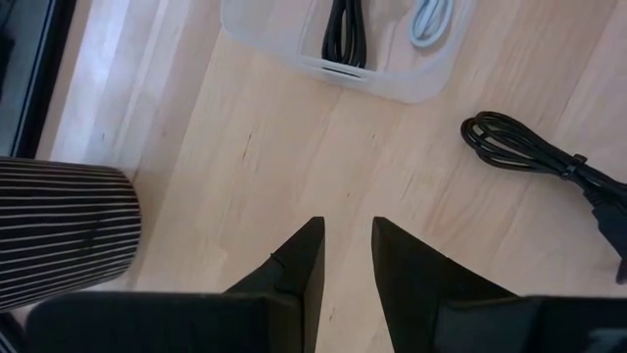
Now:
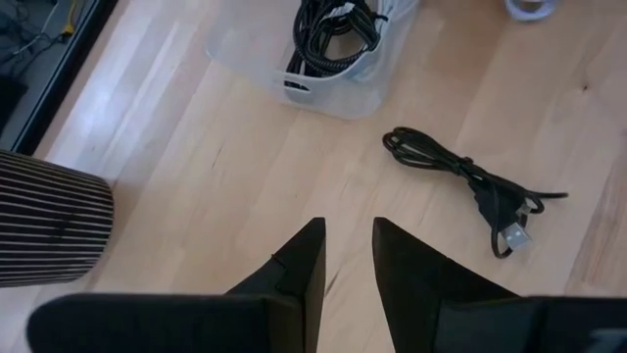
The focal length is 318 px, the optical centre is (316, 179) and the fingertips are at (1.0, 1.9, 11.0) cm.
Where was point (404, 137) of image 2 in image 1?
[489, 128]
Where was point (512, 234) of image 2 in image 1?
out of view
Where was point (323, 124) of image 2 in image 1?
[376, 106]
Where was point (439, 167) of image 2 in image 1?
[539, 168]
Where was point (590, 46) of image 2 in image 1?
out of view
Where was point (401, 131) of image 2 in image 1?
[485, 118]
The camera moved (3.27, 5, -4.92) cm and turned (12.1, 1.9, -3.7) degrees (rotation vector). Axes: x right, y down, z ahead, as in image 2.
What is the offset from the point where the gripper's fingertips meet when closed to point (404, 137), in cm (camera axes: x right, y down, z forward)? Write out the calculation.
Same point in image 1: (489, 128)
Lens distortion: small
With the camera's turn undone = (489, 128) rotated by (-12.1, -1.9, 3.7) degrees = (475, 206)
Shift in x = 475 - 404 = 71 px
Pixels from centre = 475 - 316 = 159 px
Depth = (focal length * move right - pixels from centre * move ahead) / shift = (318 * 3.27 - 159 * (-4.92)) / 71 = (1039.86 - (-782.28)) / 71 = 1822.14 / 71 = 25.7 cm
Right of the camera = (x - centre x) * depth / focal length = (404 - 316) * 25.7 / 318 = 7.1 cm
Down from the camera = (y - centre y) * depth / focal length = (137 - 179) * 25.7 / 318 = -3.4 cm
From the fingertips = (right, down, depth) - fingertips = (7.1, -3.4, 25.7) - (1.0, 1.9, 11.0) = (6.1, -5.3, 14.7) cm
Between the fingers? no
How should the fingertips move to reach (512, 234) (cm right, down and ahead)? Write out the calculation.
Same point in image 1: out of view, so can't triangulate
Depth by eye ~ 19.7 cm
Right of the camera ~ 12.3 cm
Down from the camera ~ 3.4 cm
From the fingertips = (right, down, depth) - fingertips = (12.3, 3.4, 19.7) - (1.0, 1.9, 11.0) = (11.3, 1.5, 8.7) cm
Between the fingers? no
